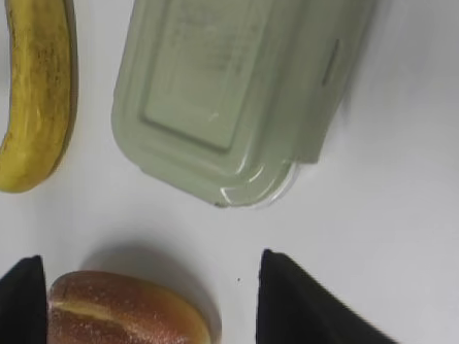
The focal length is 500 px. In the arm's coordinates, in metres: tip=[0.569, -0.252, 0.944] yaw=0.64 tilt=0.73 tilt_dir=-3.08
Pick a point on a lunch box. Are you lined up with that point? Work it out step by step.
Lunch box: at (235, 71)
Going straight down, the gripper lands at: (340, 221)
Offset right in the picture ≈ -0.027 m
Offset up in the picture ≈ 0.069 m
Picture right, in the arm's axes = (cos(yaw), sin(yaw)) = (cos(0.64), sin(0.64)) = (0.802, 0.597)
Picture up, in the arm's axes = (-sin(yaw), cos(yaw)) = (-0.597, 0.802)
Move = offset right * picture right + offset up * picture up = -0.027 * (0.802, 0.597) + 0.069 * (-0.597, 0.802) = (-0.063, 0.039) m
Goal = tip + move = (0.569, -0.252) + (-0.063, 0.039) = (0.506, -0.213) m
Length of the move = sqrt((-0.063)^2 + 0.039^2) = 0.074 m
Lined up (within 0.02 m)? 0.074 >= 0.02, so no
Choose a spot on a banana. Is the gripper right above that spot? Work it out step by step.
Banana: at (39, 71)
Going straight down, the gripper lands at: (340, 221)
Offset right in the picture ≈ -0.187 m
Offset up in the picture ≈ 0.089 m
Picture right, in the arm's axes = (cos(yaw), sin(yaw)) = (cos(0.64), sin(0.64)) = (0.802, 0.597)
Picture up, in the arm's axes = (-sin(yaw), cos(yaw)) = (-0.597, 0.802)
Move = offset right * picture right + offset up * picture up = -0.187 * (0.802, 0.597) + 0.089 * (-0.597, 0.802) = (-0.203, -0.040) m
Goal = tip + move = (0.569, -0.252) + (-0.203, -0.040) = (0.366, -0.292) m
Length of the move = sqrt((-0.203)^2 + (-0.040)^2) = 0.207 m
Lined up (within 0.02 m)? 0.207 >= 0.02, so no
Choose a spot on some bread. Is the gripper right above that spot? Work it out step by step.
Bread: at (128, 332)
Going straight down, the gripper lands at: (340, 221)
Offset right in the picture ≈ -0.099 m
Offset up in the picture ≈ -0.063 m
Picture right, in the arm's axes = (cos(yaw), sin(yaw)) = (cos(0.64), sin(0.64)) = (0.802, 0.597)
Picture up, in the arm's axes = (-sin(yaw), cos(yaw)) = (-0.597, 0.802)
Move = offset right * picture right + offset up * picture up = -0.099 * (0.802, 0.597) + (-0.063) * (-0.597, 0.802) = (-0.042, -0.110) m
Goal = tip + move = (0.569, -0.252) + (-0.042, -0.110) = (0.527, -0.362) m
Length of the move = sqrt((-0.042)^2 + (-0.110)^2) = 0.118 m
Lined up (within 0.02 m)? 0.118 >= 0.02, so no
